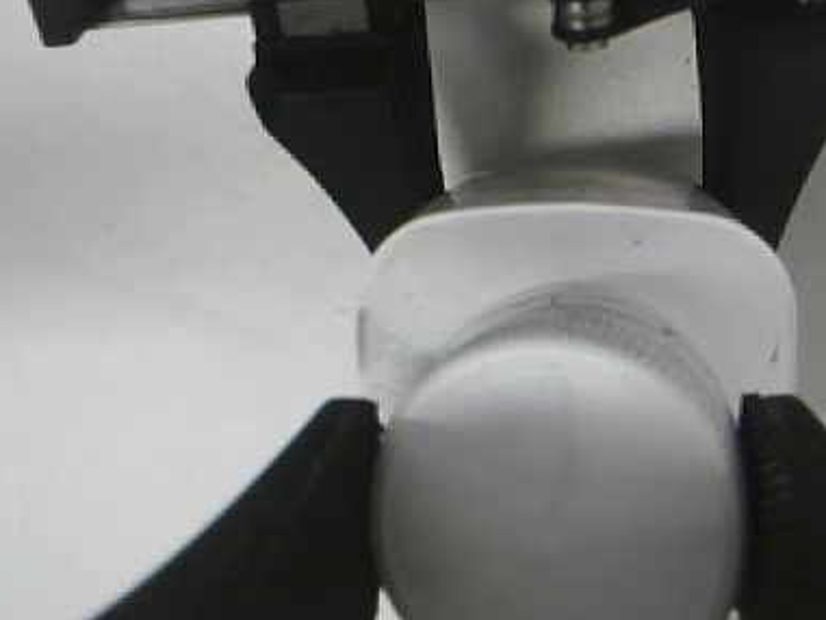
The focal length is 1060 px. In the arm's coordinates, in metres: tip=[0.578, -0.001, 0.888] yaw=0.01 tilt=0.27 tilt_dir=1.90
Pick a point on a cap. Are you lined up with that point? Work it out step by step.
Cap: pixel (558, 577)
Where the gripper would land: (562, 476)
Gap right in the image ≈ 0.001 m
Gap up in the image ≈ 0.000 m
Image right, in the arm's axes = (cos(yaw), sin(yaw)) = (cos(0.01), sin(0.01)) = (1.000, 0.010)
Image up, in the arm's axes = (-sin(yaw), cos(yaw)) = (-0.010, 1.000)
Move = gap right * image right + gap up * image up = 0.001 * (1.000, 0.010) + 0.000 * (-0.010, 1.000) = (0.001, 0.000) m
Target = tip + move = (0.578, -0.001) + (0.001, 0.000) = (0.579, -0.001) m
Length of the move = sqrt(0.001^2 + 0.000^2) = 0.001 m
Lined up (within 0.02 m)? 0.001 < 0.02, so yes
